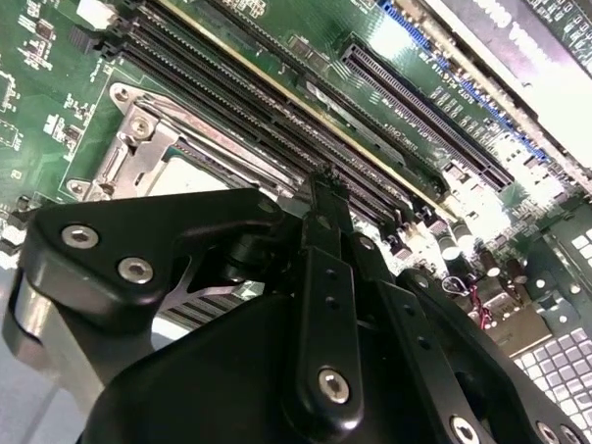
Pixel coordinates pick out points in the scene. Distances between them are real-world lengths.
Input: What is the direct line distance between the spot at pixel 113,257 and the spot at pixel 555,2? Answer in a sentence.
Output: They're about 6.2 in apart.
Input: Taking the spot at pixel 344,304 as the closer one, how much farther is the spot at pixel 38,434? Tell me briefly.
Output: By about 3.2 in.
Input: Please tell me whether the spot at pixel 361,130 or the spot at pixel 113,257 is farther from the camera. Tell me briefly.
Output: The spot at pixel 361,130, I'd say.
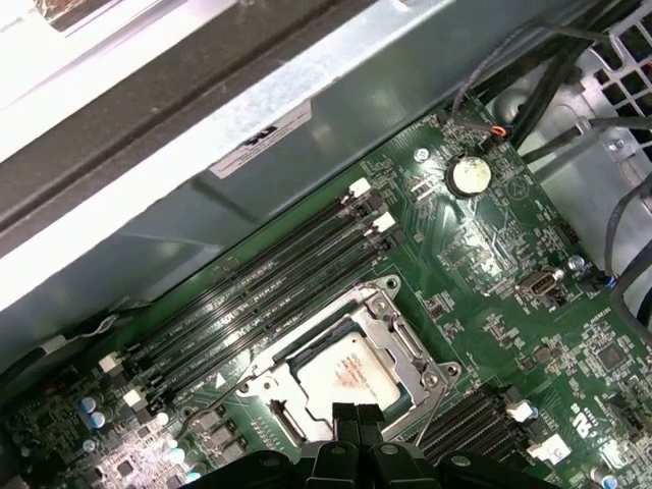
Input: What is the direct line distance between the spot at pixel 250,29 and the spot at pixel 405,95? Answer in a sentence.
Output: They're about 4.3 in apart.
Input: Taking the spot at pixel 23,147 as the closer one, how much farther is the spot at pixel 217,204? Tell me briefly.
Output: By about 2.7 in.
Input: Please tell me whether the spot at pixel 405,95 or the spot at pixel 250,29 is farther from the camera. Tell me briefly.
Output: The spot at pixel 405,95, I'd say.
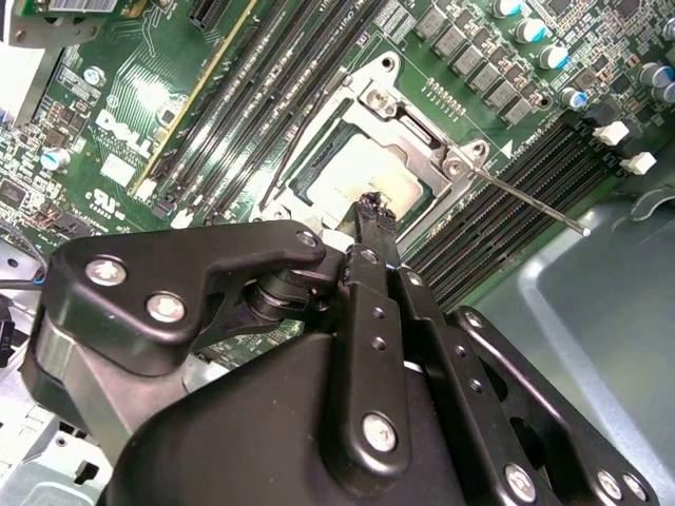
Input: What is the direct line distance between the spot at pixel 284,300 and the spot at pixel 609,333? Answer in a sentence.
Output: They're about 5.2 in apart.
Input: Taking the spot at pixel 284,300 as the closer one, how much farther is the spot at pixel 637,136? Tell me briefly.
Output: By about 2.5 in.
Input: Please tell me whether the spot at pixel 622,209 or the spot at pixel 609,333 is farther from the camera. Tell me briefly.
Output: The spot at pixel 622,209, I'd say.
